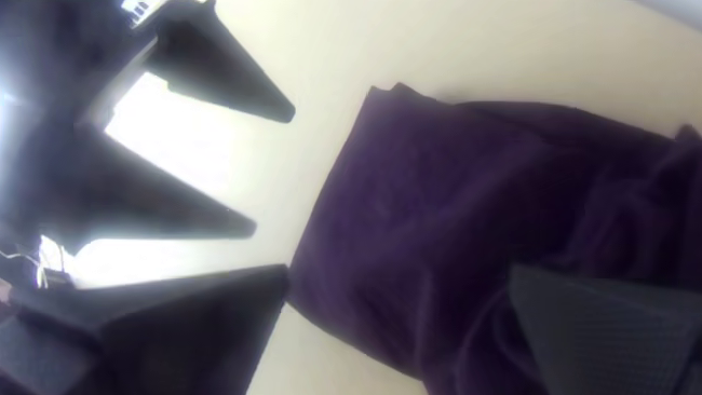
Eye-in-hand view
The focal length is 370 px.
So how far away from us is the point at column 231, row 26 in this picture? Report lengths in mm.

441

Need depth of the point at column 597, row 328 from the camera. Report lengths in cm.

6

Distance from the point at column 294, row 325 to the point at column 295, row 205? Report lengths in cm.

10

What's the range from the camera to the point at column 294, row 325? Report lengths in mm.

280

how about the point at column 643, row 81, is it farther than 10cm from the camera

yep

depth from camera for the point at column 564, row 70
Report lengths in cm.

24

